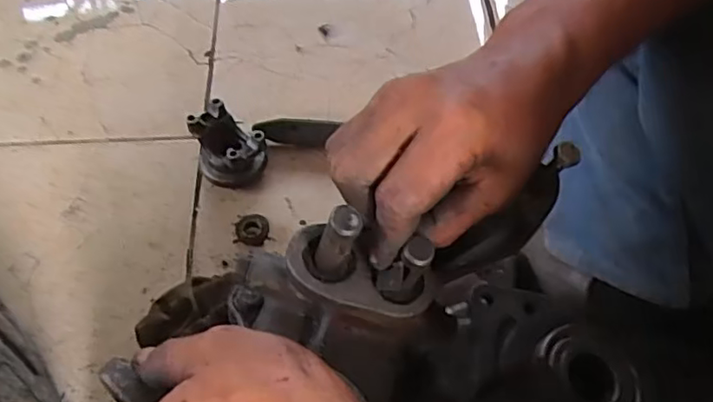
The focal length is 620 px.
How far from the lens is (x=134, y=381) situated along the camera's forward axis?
284mm

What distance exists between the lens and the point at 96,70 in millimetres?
835

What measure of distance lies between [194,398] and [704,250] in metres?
0.401

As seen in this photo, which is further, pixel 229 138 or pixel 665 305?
pixel 229 138

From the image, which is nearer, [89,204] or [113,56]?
[89,204]

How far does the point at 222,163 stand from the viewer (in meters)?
0.703

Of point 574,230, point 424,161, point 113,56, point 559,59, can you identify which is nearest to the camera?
point 424,161

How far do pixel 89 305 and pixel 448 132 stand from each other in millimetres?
519

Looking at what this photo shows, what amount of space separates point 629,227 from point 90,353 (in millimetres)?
523

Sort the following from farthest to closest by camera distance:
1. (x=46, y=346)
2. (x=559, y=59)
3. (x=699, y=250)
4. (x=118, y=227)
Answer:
(x=118, y=227) → (x=46, y=346) → (x=699, y=250) → (x=559, y=59)

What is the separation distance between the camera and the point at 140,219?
2.325ft

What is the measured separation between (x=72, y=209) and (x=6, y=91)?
23.0 cm

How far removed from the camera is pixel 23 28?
34.42 inches

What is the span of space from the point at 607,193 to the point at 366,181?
0.310 meters

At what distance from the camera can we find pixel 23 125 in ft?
2.587

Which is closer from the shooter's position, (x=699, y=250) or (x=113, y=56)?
(x=699, y=250)

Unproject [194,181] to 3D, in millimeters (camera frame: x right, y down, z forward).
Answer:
(-196, -23, 745)

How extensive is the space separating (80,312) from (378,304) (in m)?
0.448

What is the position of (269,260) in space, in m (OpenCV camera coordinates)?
(-0.050, 0.034, 0.354)

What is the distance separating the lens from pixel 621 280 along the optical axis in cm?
54.2

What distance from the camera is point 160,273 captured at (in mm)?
666

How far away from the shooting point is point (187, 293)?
57.3 cm

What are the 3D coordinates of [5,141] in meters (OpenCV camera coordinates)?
(-0.441, -0.074, 0.776)
